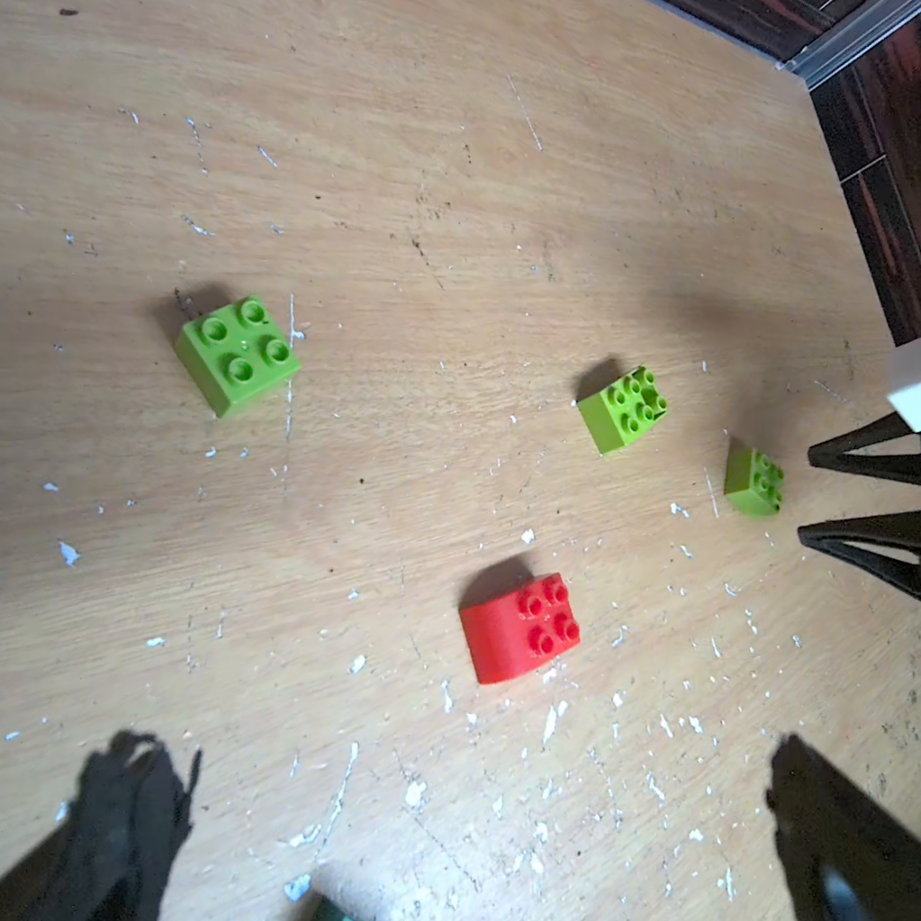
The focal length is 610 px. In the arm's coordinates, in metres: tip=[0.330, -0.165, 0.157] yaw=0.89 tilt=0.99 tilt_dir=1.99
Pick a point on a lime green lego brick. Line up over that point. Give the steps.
Lime green lego brick: pixel (237, 356)
Going straight down, the gripper lands at: (220, 726)
Gap right in the picture ~ -0.016 m (measured in the arm's xy plane; from this camera angle, the point appears right of the landing spot)
Gap up in the picture ~ 0.120 m
Picture right, in the arm's axes = (cos(yaw), sin(yaw)) = (cos(0.89), sin(0.89)) = (0.629, 0.777)
Picture up, in the arm's axes = (-sin(yaw), cos(yaw)) = (-0.777, 0.629)
Move = gap right * picture right + gap up * picture up = -0.016 * (0.629, 0.777) + 0.120 * (-0.777, 0.629) = (-0.103, 0.063) m
Target = tip + move = (0.330, -0.165) + (-0.103, 0.063) = (0.227, -0.102) m
Length of the move = sqrt((-0.103)**2 + 0.063**2) = 0.121 m
Lined up already (within 0.02 m)? 0.121 >= 0.02, so no
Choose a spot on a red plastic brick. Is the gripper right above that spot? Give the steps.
Red plastic brick: pixel (519, 630)
Going straight down, the gripper lands at: (220, 726)
Gap right in the picture ~ 0.115 m
Gap up in the picture ~ 0.033 m
Picture right, in the arm's axes = (cos(yaw), sin(yaw)) = (cos(0.89), sin(0.89)) = (0.629, 0.777)
Picture up, in the arm's axes = (-sin(yaw), cos(yaw)) = (-0.777, 0.629)
Move = gap right * picture right + gap up * picture up = 0.115 * (0.629, 0.777) + 0.033 * (-0.777, 0.629) = (0.047, 0.110) m
Target = tip + move = (0.330, -0.165) + (0.047, 0.110) = (0.377, -0.055) m
Length of the move = sqrt(0.047**2 + 0.110**2) = 0.120 m
Lined up (within 0.02 m)? 0.120 >= 0.02, so no
